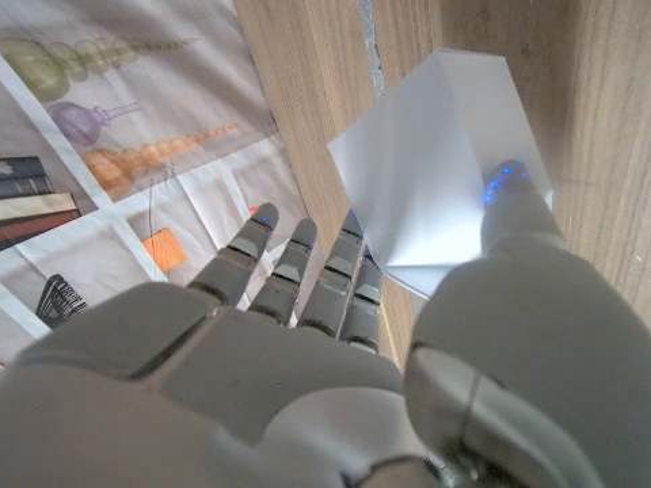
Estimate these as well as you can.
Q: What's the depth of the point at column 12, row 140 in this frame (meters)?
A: 0.365 m
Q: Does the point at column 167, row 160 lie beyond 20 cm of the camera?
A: Yes
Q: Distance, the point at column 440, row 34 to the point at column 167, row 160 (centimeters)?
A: 37.6 cm
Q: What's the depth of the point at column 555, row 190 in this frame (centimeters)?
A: 23.7 cm
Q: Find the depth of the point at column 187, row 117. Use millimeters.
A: 451 mm
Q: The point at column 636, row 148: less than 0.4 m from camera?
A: Yes
